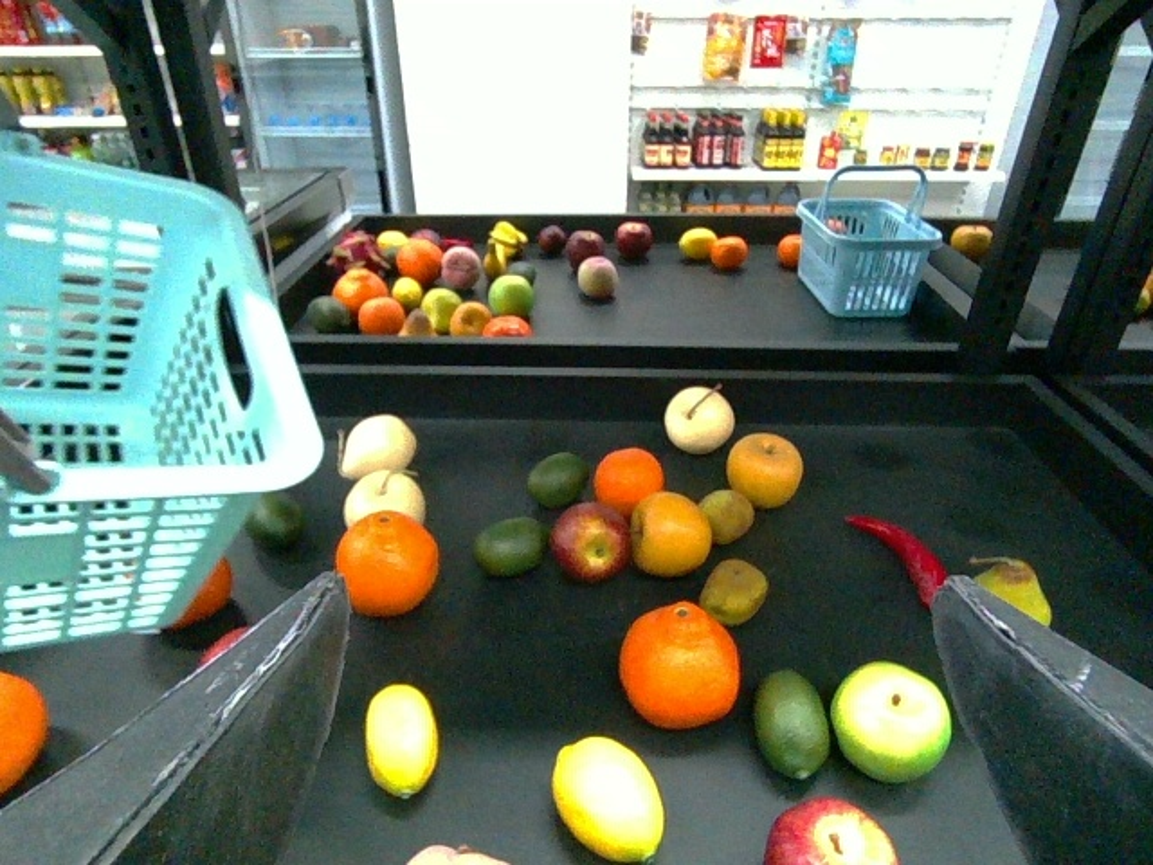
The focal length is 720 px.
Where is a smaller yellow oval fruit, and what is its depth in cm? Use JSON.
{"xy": [400, 736], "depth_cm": 53.1}
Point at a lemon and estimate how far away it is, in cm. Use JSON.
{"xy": [611, 797], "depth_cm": 48.8}
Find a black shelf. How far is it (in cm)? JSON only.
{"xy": [525, 669], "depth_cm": 62.9}
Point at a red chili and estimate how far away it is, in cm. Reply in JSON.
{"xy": [917, 555], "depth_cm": 71.0}
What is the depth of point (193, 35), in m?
0.826
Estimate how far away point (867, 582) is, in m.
0.710
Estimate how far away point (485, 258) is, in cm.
143.9
